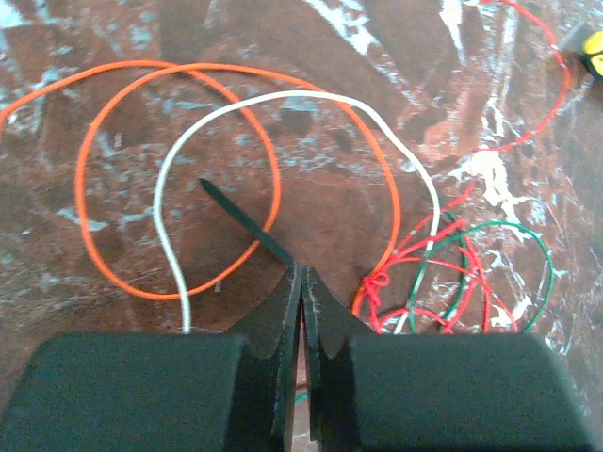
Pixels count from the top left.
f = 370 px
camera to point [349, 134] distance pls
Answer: About 7.2 inches
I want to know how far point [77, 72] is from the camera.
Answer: About 5.1 inches
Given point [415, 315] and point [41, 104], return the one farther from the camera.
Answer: Point [415, 315]
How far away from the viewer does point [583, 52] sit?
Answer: About 11.3 inches
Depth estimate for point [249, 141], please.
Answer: About 6.2 inches
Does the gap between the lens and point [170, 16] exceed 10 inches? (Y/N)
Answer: N
